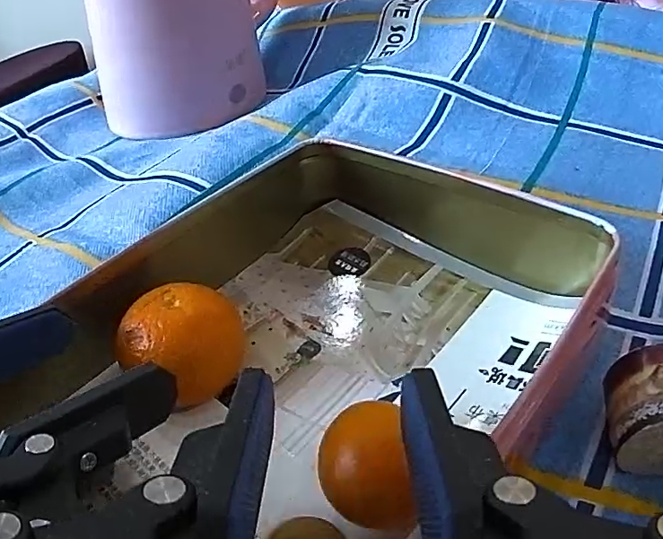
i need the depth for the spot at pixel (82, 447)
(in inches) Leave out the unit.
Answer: 4.5
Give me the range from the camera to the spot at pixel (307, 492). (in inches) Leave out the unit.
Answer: 6.3
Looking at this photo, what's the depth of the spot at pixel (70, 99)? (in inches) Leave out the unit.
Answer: 17.4
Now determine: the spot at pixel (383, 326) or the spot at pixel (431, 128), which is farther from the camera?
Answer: spot at pixel (431, 128)
